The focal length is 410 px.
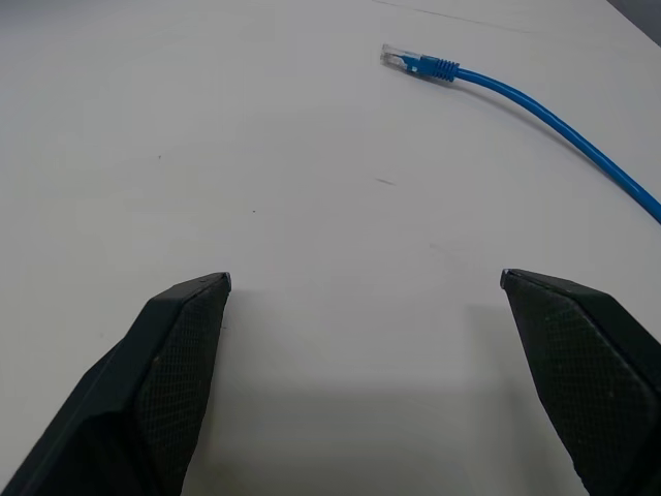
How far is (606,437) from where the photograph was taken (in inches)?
2.49

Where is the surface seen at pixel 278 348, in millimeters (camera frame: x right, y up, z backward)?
(-12, -26, -105)

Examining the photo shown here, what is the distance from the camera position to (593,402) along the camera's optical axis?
0.07m

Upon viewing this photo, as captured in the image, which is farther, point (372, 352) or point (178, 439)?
point (372, 352)

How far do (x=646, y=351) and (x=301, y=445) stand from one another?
2.73 inches

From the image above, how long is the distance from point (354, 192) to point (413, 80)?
87 millimetres

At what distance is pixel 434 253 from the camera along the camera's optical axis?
0.13 metres

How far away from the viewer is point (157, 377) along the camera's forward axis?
0.203 ft

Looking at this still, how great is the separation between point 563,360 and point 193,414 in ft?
0.23

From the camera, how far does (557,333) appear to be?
78mm

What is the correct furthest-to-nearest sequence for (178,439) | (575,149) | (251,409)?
(575,149)
(251,409)
(178,439)

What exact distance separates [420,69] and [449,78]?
1.4 cm

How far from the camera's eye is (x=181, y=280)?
0.11 meters

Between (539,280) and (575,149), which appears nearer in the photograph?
(539,280)

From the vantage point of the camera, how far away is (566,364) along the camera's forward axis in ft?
0.24

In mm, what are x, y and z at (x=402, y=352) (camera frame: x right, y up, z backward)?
(20, -28, -108)

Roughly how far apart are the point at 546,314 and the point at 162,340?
0.07 metres

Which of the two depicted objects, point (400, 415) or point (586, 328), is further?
point (400, 415)

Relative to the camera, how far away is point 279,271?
0.392ft

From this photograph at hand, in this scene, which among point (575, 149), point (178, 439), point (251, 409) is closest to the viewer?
point (178, 439)

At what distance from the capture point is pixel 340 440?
9.5cm

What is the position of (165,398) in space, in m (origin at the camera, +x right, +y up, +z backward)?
(-0.025, -0.024, -0.064)

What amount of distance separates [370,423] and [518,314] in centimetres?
4.4
